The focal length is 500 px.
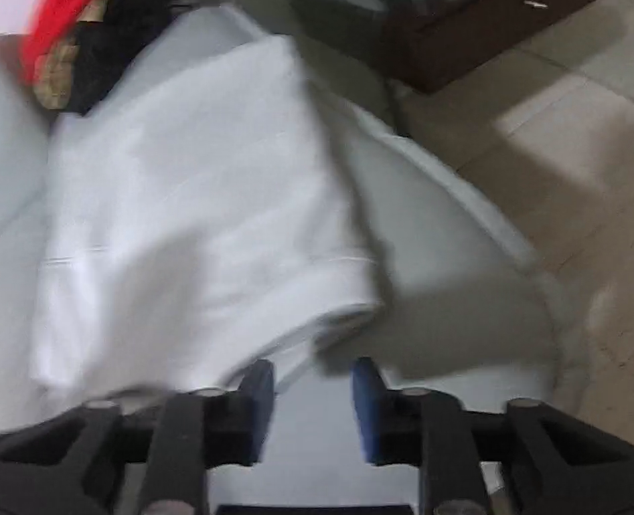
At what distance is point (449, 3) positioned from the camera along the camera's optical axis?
47.0cm

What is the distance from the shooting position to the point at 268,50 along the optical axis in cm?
33.1

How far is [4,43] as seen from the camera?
58.6cm

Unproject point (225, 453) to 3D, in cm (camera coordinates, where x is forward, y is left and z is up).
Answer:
(8.7, 1.7, -3.7)

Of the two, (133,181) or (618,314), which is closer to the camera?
(133,181)

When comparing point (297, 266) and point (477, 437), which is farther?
point (297, 266)

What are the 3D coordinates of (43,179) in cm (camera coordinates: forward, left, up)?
(59.8, 37.1, 10.5)

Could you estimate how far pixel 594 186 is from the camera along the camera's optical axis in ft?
2.112

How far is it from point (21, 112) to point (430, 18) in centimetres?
53.7

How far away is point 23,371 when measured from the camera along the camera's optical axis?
14.67 inches

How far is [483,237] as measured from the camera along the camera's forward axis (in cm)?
20.8

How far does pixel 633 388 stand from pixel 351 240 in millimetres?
452

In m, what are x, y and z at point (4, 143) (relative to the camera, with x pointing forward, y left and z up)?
(0.570, 0.427, 0.155)

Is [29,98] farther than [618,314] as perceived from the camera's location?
Yes

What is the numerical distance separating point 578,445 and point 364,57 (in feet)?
1.651

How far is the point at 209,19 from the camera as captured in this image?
0.486 meters

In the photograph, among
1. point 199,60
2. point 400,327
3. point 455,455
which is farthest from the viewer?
point 199,60

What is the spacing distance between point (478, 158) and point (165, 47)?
52.0 centimetres

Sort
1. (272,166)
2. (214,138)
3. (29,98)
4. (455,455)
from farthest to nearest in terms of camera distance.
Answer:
(29,98) > (214,138) > (272,166) > (455,455)

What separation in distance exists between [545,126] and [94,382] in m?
0.775

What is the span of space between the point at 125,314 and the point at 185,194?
0.240ft

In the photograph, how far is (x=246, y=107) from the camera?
29.6 centimetres

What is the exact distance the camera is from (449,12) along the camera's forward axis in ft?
1.551
